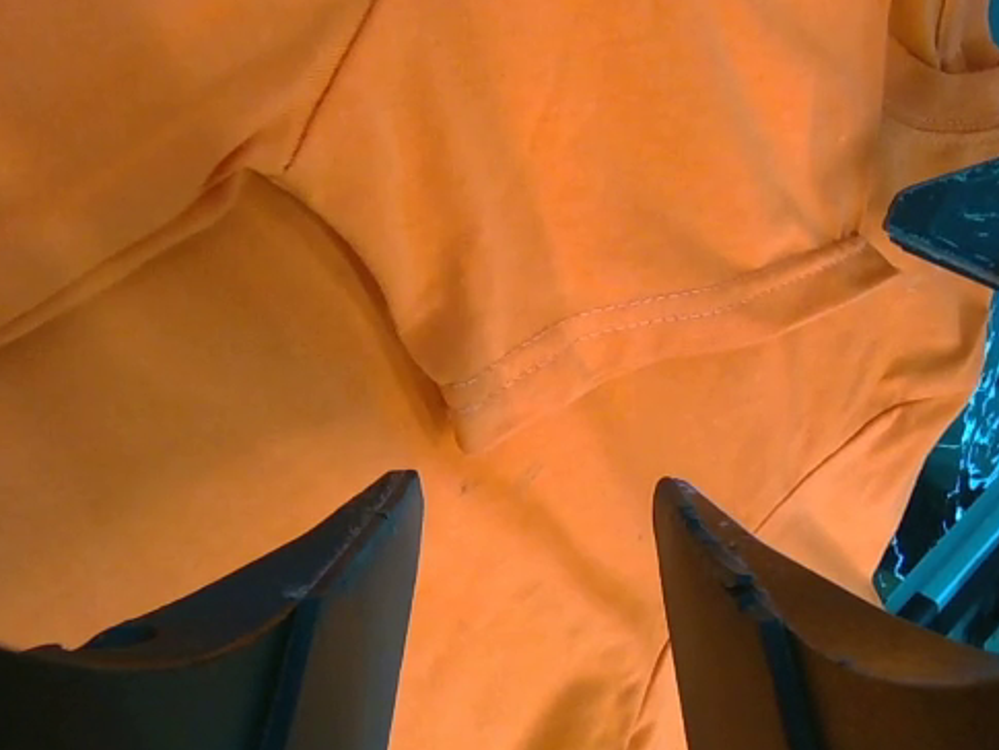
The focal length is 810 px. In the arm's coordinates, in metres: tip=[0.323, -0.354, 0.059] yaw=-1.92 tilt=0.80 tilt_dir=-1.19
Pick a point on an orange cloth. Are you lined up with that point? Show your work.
Orange cloth: at (293, 196)
Spot straight below the gripper: (426, 428)
Offset right in the picture: about -0.027 m
Offset up in the picture: about 0.053 m
Picture right, in the arm's axes = (cos(yaw), sin(yaw)) = (cos(-1.92), sin(-1.92)) = (-0.342, -0.940)
Picture up, in the arm's axes = (-sin(yaw), cos(yaw)) = (0.940, -0.342)
Move = offset right * picture right + offset up * picture up = -0.027 * (-0.342, -0.940) + 0.053 * (0.940, -0.342) = (0.059, 0.007) m
Goal = tip + move = (0.323, -0.354) + (0.059, 0.007) = (0.382, -0.347) m
Length of the move = sqrt(0.059^2 + 0.007^2) = 0.059 m
Lined up (within 0.02 m)? 0.059 >= 0.02, so no
